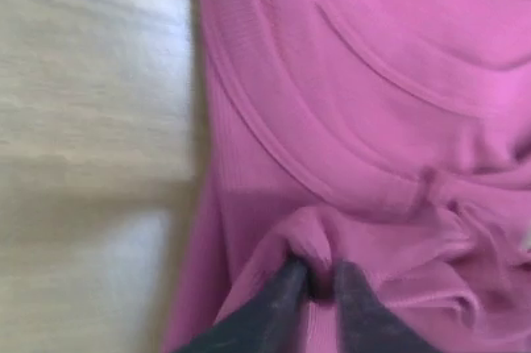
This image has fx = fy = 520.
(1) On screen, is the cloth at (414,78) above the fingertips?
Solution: yes
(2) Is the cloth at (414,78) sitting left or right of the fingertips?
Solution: right
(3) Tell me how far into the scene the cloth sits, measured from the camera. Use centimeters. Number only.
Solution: 20.3
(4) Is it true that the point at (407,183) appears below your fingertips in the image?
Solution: no
